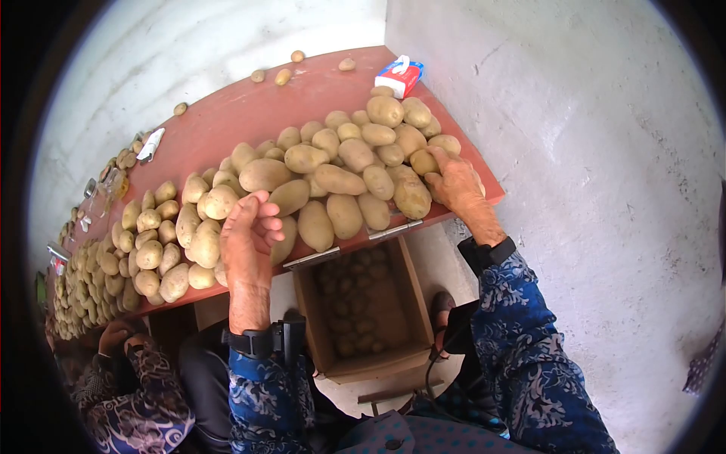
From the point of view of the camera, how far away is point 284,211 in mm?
336

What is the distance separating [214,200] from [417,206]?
334mm

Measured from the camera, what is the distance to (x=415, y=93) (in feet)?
1.850

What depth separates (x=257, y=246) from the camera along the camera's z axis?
0.259 metres

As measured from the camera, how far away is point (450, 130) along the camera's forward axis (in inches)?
20.68

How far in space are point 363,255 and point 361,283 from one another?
91 millimetres

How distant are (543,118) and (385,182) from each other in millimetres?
309

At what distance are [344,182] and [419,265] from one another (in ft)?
1.793

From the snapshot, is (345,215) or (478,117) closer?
(345,215)

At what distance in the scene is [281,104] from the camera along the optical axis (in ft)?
1.704

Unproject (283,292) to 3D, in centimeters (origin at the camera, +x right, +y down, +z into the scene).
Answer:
(-32.9, 19.1, 69.9)

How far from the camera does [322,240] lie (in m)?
0.363

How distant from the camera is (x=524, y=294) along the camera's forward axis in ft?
0.853

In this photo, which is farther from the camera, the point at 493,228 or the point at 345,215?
the point at 345,215

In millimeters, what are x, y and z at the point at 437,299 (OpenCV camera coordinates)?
(177, 218, 744)

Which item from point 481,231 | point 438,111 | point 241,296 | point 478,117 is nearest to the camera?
point 241,296

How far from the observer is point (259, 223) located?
26.8 cm

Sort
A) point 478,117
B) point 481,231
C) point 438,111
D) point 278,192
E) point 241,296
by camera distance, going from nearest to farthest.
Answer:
1. point 241,296
2. point 481,231
3. point 278,192
4. point 478,117
5. point 438,111

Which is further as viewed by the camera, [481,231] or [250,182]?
[250,182]

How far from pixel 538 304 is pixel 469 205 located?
0.168 metres

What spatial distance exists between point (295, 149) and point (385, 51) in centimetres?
66.5

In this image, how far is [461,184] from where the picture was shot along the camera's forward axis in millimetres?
314

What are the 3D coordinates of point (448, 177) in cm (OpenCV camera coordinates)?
(9.4, -8.3, 32.2)
